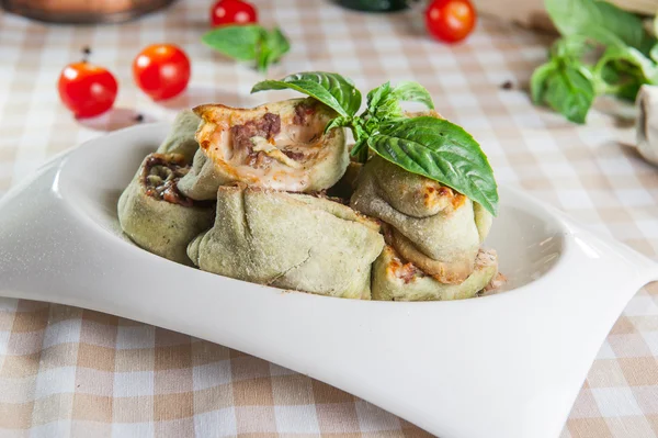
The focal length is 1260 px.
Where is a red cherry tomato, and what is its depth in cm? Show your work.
Location: (87, 89)
Endpoints: (59, 78), (113, 100)
Apparent size = sqrt((113 - 59)^2 + (100 - 78)^2) = 58 px
Physical size: about 3.1 cm
Depth = focal length * physical size / apparent size = 1260 * 3.1 / 58 = 67.3 cm
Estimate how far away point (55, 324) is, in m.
0.504
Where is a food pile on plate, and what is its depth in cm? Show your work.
Location: (303, 208)
Endpoints: (138, 171), (494, 254)
Apparent size = sqrt((494 - 138)^2 + (254 - 171)^2) = 366 px
Physical size: about 13.2 cm
Depth = focal length * physical size / apparent size = 1260 * 13.2 / 366 = 45.4 cm
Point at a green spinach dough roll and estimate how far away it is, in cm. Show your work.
Location: (288, 242)
Endpoints: (196, 237), (378, 255)
Apparent size = sqrt((378 - 196)^2 + (255 - 237)^2) = 183 px
Physical size: about 6.4 cm
Depth = focal length * physical size / apparent size = 1260 * 6.4 / 183 = 44.1 cm
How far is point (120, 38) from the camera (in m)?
0.801
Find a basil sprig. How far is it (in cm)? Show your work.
Location: (400, 133)
Endpoints: (267, 80), (497, 188)
Apparent size = sqrt((497 - 267)^2 + (188 - 80)^2) = 254 px
Physical size: about 9.1 cm
Depth = focal length * physical size / apparent size = 1260 * 9.1 / 254 = 45.1 cm
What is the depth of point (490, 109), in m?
0.729
